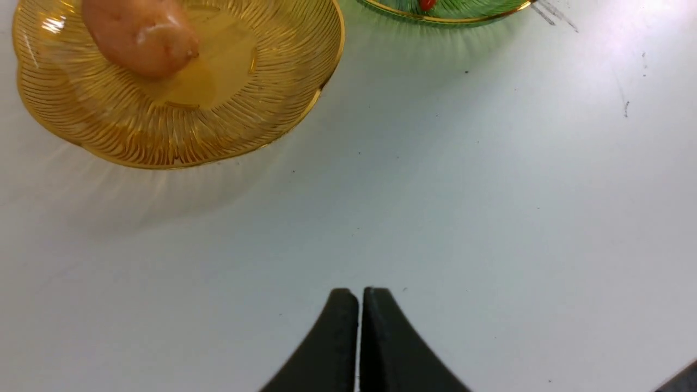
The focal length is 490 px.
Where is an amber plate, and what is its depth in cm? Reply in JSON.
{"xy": [163, 146], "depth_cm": 37.2}
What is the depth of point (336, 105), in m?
0.407
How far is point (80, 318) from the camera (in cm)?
33.4
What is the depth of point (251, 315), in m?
0.341
